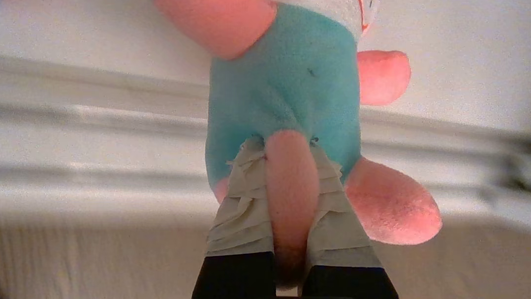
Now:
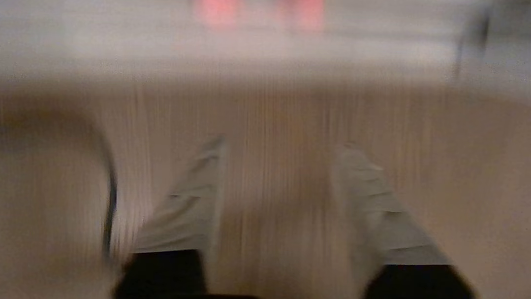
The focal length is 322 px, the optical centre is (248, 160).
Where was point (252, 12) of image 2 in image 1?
hidden
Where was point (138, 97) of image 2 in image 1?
[85, 235]
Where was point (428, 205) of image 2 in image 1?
out of view
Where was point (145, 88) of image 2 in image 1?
[97, 224]
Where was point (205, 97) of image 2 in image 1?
[176, 236]
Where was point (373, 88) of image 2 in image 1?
hidden
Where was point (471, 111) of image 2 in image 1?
[513, 255]
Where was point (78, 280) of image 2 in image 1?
out of view
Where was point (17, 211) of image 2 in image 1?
out of view
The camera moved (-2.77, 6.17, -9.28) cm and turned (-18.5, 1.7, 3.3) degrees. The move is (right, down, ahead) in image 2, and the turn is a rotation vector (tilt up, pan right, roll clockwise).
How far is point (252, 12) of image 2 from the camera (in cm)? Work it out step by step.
In image 1: hidden, so can't triangulate
Estimated depth ≈ 36.1 cm
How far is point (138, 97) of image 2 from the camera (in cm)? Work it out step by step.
In image 1: (85, 235)
Lens distortion: small
Corrected for the turn = (85, 235) rotated by (18.5, -1.7, -3.3) degrees = (79, 139)
Shift in x = 79 - 138 = -59 px
Pixels from centre = 79 - 248 = -169 px
Depth = (focal length * move right - pixels from centre * move ahead) / shift = (322 * (-2.77) - (-169) * (-9.28)) / (-59) = (-891.94 - 1568.32) / (-59) = -2460.26 / (-59) = 41.7 cm
